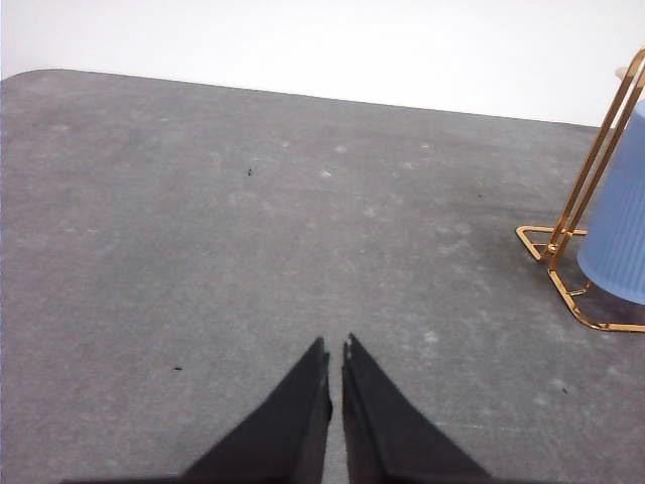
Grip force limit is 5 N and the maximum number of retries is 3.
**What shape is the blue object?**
Roughly cylindrical

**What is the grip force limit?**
The grip force limit is 5 N.

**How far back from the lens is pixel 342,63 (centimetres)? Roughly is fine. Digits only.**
67

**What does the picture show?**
A dark gripper points over a mottled grey surface, with a blue container and a copper-coloured wire stand at the right edge.

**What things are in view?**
Blue container, copper-coloured wire stand, grey surface, gripper fingers

